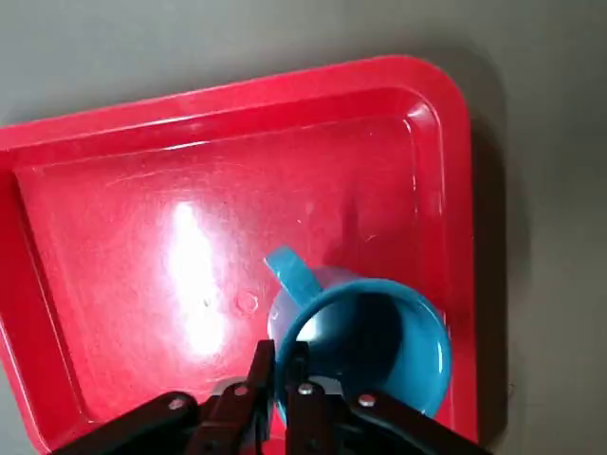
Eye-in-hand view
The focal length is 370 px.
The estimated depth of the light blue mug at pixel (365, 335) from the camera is 7.1 inches.
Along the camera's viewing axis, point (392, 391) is 6.3 inches out.
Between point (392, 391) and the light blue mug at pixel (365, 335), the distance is 1.2 inches.
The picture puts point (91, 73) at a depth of 9.3 inches.
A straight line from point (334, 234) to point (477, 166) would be 3.5 inches long.
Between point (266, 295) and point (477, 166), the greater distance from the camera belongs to point (266, 295).
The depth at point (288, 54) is 8.1 inches.
